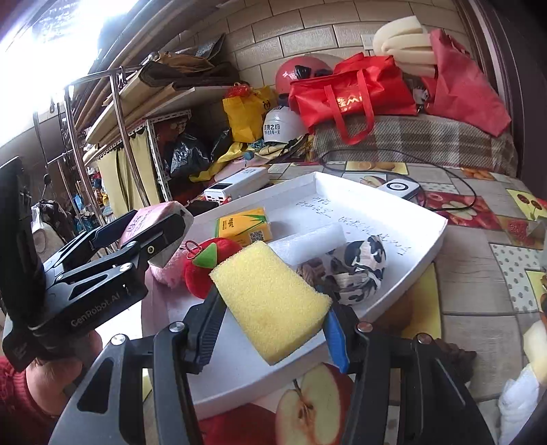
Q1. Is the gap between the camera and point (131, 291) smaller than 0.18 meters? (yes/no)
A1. yes

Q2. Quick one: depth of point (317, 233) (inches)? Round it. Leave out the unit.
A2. 7

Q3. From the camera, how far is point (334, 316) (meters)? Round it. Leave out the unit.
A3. 0.08

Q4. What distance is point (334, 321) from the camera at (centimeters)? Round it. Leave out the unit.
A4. 8

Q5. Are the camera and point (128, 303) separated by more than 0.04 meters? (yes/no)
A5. yes

